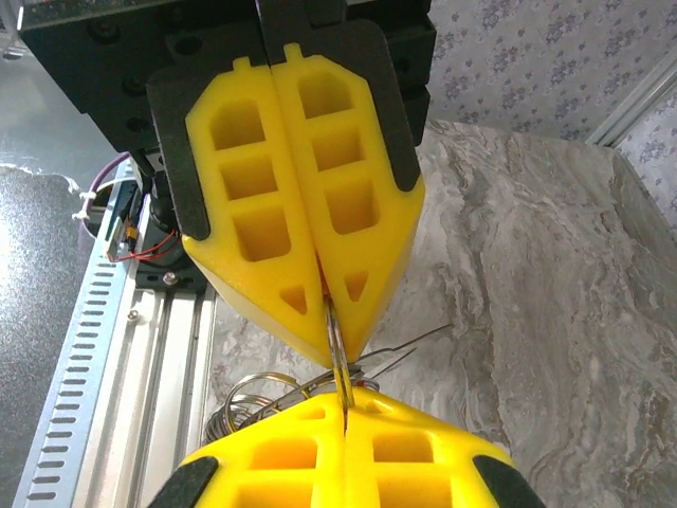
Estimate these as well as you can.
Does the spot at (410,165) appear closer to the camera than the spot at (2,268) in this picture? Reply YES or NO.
YES
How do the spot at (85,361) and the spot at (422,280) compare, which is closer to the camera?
spot at (85,361)
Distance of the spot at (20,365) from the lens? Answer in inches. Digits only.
14.2
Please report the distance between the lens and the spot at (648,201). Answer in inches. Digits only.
28.4
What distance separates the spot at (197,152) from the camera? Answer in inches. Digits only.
3.3
